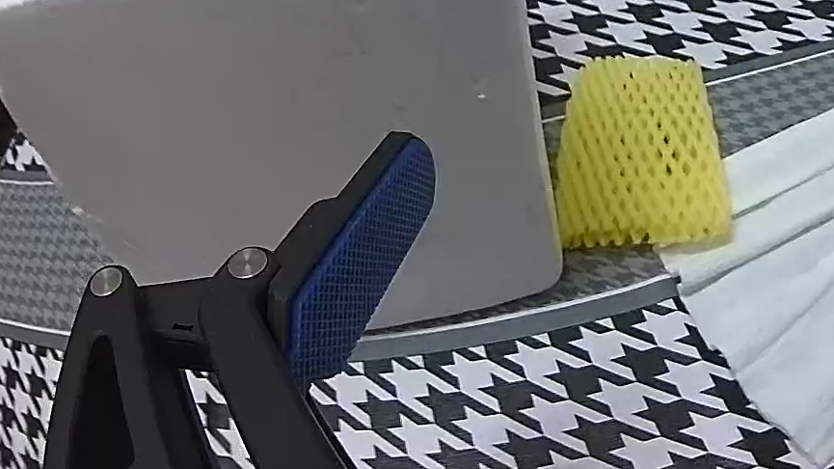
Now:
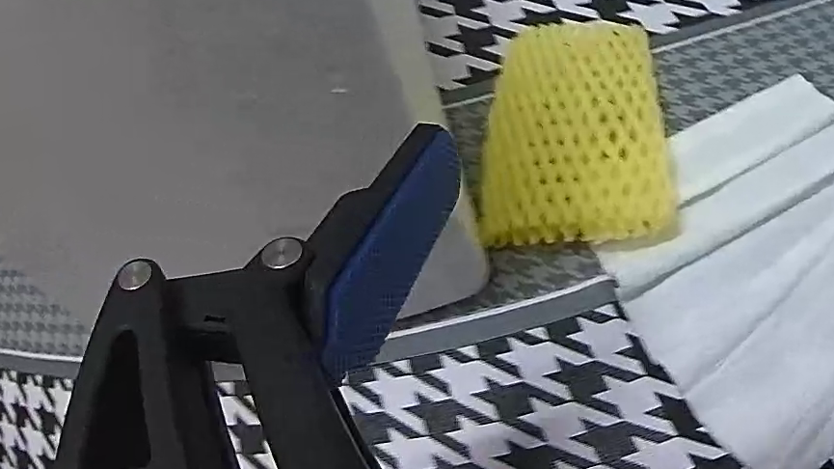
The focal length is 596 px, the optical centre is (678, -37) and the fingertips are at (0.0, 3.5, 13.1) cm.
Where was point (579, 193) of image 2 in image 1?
[647, 202]
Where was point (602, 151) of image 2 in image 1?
[666, 166]
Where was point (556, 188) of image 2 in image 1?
[627, 197]
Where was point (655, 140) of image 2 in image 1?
[712, 158]
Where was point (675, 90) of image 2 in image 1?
[726, 118]
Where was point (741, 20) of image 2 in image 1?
[784, 60]
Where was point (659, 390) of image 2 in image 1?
[713, 372]
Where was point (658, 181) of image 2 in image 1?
[715, 194]
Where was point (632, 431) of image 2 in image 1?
[689, 408]
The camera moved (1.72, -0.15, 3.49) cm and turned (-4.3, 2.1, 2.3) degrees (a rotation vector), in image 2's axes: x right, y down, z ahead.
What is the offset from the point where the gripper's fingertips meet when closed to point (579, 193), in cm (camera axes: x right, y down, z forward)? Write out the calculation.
In image 1: (647, 202)
Lens distortion: too large to triangulate
Depth ~ 19.4 cm
Right of the camera ~ -3.4 cm
Down from the camera ~ 8.0 cm
Offset = (right, down, depth) - fingertips = (-3.4, 8.0, 19.4) - (0.0, 3.5, 13.1) = (-3.4, 4.5, 6.3) cm
Between the fingers? no
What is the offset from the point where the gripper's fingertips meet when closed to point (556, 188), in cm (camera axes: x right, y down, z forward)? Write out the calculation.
In image 1: (627, 197)
Lens distortion: too large to triangulate
Depth ~ 19.6 cm
Right of the camera ~ -4.3 cm
Down from the camera ~ 7.9 cm
Offset = (right, down, depth) - fingertips = (-4.3, 7.9, 19.6) - (0.0, 3.5, 13.1) = (-4.3, 4.4, 6.5) cm
Between the fingers? no
